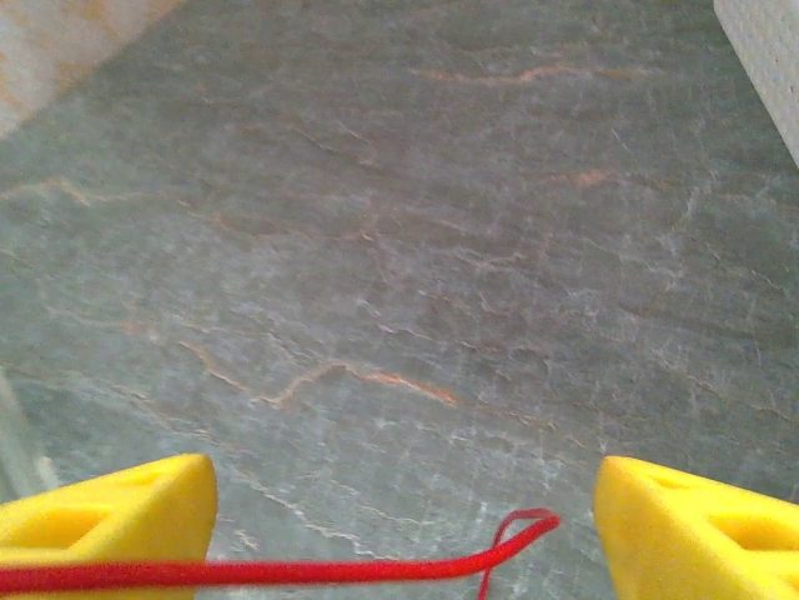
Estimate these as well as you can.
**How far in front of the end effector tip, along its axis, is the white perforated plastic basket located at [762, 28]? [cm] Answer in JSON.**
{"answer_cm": 25.7}

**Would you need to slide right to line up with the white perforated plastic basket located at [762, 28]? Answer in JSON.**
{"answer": true}

